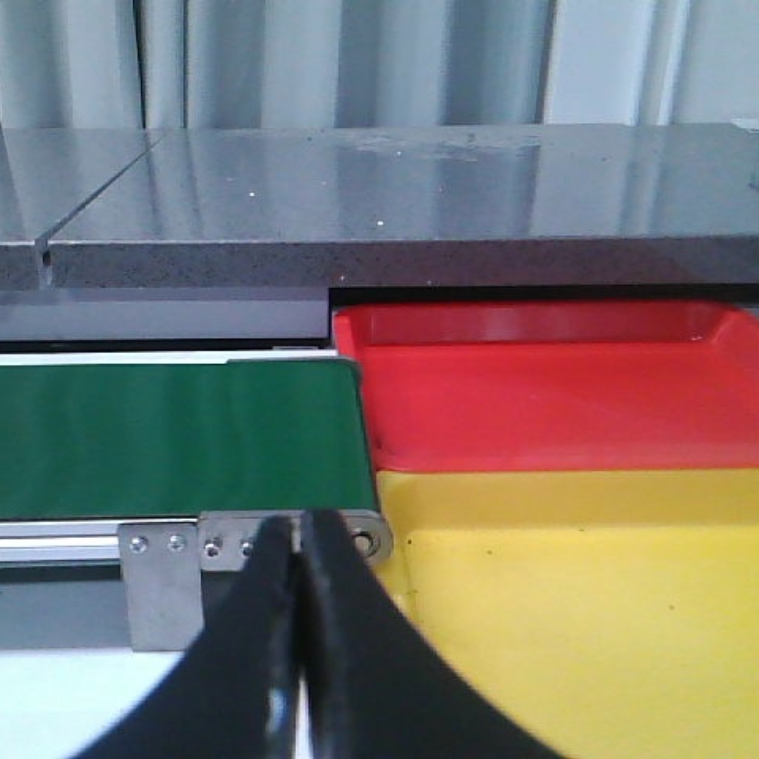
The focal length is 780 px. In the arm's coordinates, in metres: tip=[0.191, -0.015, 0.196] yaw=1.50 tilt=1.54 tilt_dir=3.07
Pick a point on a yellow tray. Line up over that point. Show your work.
Yellow tray: at (622, 607)
Going straight down, the gripper lands: below the image
Error right in the image ≈ 0.134 m
Error up in the image ≈ 0.200 m
Image right, in the arm's axes = (cos(yaw), sin(yaw)) = (cos(1.50), sin(1.50)) = (0.071, 0.997)
Image up, in the arm's axes = (-sin(yaw), cos(yaw)) = (-0.997, 0.071)
Move = error right × image right + error up × image up = 0.134 × (0.071, 0.997) + 0.200 × (-0.997, 0.071) = (-0.190, 0.148) m
Target = tip + move = (0.191, -0.015) + (-0.190, 0.148) = (0.001, 0.133) m
Distance to move = √((-0.190)² + 0.148²) = 0.241 m
Lined up to begin with (within 0.02 m)? 0.241 ≥ 0.02, so no
